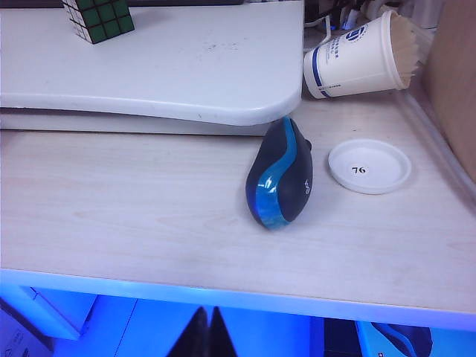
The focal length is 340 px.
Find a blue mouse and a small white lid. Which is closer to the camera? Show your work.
Blue mouse: at (282, 176), depth: about 23.4 cm
Small white lid: at (370, 166), depth: about 30.5 cm
Depths: 23.4 < 30.5
Closer: blue mouse
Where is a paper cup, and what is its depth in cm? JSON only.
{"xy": [358, 53], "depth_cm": 32.5}
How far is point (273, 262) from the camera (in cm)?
24.5
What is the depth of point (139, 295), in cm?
24.7
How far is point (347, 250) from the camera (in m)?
0.248
